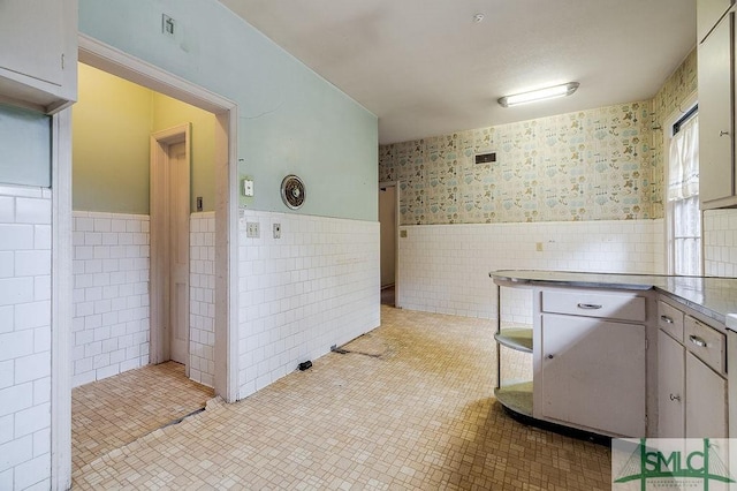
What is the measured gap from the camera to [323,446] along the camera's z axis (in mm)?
1807

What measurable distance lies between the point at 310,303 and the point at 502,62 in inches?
113

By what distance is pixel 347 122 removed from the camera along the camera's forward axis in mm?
3635

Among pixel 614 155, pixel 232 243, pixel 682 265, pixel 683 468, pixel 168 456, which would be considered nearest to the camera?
pixel 683 468

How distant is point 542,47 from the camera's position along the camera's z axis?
271 centimetres

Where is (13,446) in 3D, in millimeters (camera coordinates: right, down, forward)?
(-1475, 834, 1330)

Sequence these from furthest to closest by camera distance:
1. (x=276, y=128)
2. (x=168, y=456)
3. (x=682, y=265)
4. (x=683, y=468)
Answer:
1. (x=682, y=265)
2. (x=276, y=128)
3. (x=168, y=456)
4. (x=683, y=468)

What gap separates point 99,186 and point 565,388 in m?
3.69

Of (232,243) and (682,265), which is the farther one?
(682,265)

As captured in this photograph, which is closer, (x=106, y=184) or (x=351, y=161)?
(x=106, y=184)

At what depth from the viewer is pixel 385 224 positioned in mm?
7938

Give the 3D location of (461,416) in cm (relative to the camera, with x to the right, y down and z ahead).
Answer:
(61, 112, 209)

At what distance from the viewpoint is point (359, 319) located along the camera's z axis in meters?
3.87

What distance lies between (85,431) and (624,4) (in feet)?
14.6

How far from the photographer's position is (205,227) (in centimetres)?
252

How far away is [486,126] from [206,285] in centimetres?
417

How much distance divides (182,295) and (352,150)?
232 centimetres

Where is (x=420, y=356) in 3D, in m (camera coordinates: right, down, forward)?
(0.52, 1.10, 3.18)

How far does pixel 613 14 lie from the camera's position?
2293 millimetres

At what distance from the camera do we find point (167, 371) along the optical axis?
2.82 m

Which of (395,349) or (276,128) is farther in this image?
(395,349)

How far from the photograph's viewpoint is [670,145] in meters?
3.37

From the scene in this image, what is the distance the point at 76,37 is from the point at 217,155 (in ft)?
3.42
